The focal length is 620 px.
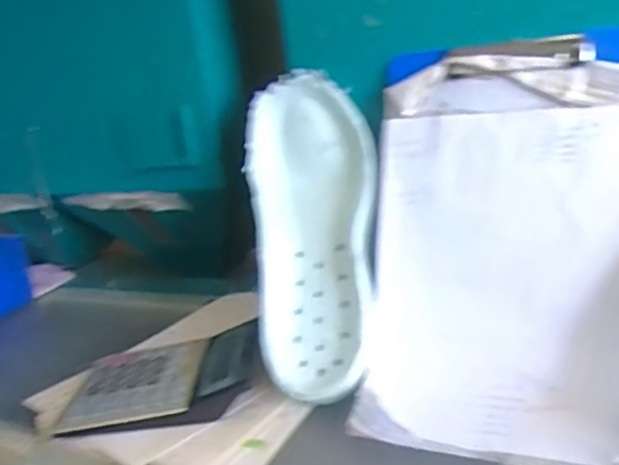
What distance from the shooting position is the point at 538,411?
1.544ft

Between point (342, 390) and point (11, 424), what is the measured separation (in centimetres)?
33.9

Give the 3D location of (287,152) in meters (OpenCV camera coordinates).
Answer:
(-0.022, -0.083, 0.635)

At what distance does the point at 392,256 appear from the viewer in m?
0.552

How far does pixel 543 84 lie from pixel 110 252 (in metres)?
0.832

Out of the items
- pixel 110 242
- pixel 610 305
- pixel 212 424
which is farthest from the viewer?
pixel 110 242

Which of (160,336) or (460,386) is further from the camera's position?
(160,336)

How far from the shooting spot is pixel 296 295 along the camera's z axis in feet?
1.895

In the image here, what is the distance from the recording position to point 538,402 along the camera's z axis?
477 millimetres

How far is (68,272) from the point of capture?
106.9cm

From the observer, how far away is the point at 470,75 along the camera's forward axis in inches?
22.56

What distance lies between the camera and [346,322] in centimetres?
55.0

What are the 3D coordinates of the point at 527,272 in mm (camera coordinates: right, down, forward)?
(179, 33, 506)

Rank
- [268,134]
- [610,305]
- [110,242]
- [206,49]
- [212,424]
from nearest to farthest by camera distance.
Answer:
[610,305], [212,424], [268,134], [206,49], [110,242]

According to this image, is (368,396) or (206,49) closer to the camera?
(368,396)

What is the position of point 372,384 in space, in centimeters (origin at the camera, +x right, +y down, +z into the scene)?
(5.3, 12.9, 52.2)

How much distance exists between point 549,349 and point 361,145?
248mm

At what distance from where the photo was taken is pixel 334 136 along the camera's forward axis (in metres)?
0.627

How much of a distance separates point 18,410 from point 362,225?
387mm

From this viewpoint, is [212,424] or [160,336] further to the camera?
[160,336]

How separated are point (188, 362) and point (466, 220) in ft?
0.980

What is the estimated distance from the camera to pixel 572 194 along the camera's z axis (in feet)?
1.629

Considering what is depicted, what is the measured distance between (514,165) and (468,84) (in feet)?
0.342
